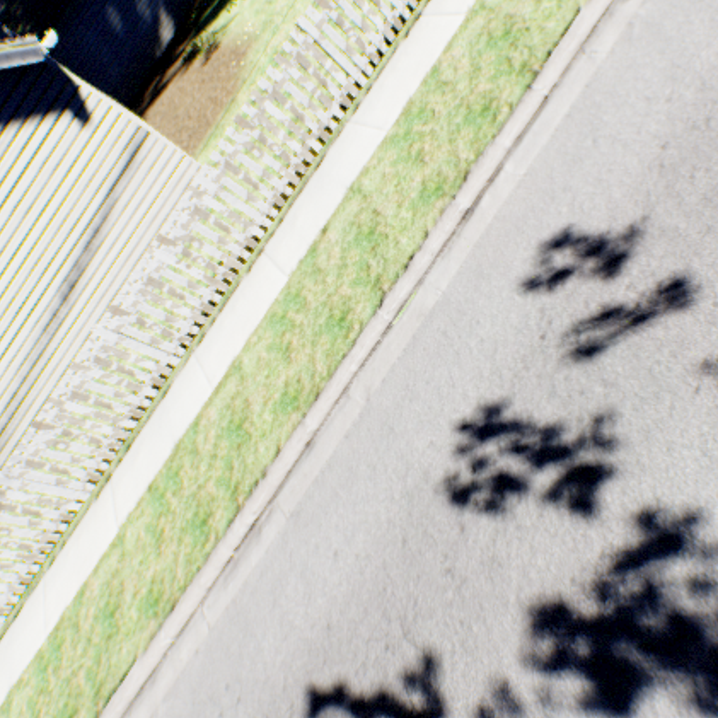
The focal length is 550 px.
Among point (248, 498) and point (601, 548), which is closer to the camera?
point (601, 548)

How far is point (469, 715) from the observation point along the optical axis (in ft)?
11.5

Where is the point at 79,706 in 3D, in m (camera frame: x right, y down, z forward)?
(-3.03, 3.79, 6.62)

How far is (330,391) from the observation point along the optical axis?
218 inches

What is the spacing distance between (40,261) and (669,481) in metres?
10.1

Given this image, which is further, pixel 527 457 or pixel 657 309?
pixel 527 457

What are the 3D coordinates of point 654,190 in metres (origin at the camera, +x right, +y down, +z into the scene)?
(2.22, -1.27, 3.82)

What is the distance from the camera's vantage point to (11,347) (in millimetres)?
10211

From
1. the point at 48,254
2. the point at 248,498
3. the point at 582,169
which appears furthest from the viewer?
the point at 48,254

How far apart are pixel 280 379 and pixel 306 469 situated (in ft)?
3.89

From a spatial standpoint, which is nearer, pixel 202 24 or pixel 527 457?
pixel 527 457

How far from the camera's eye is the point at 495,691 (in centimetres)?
342

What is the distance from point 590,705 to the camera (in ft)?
9.91

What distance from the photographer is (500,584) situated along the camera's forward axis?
11.9ft

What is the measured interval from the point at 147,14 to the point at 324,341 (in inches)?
841

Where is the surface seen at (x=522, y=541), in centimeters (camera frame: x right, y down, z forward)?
(110, 120, 363)

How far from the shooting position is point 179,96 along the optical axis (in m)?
16.3

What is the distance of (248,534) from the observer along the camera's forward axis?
19.1 feet

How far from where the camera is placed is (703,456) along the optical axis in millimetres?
3009

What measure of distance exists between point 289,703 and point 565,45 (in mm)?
6298

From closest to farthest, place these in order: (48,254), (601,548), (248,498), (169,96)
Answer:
(601,548)
(248,498)
(48,254)
(169,96)

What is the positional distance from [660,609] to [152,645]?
201 inches

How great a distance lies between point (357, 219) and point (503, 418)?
3.35 m
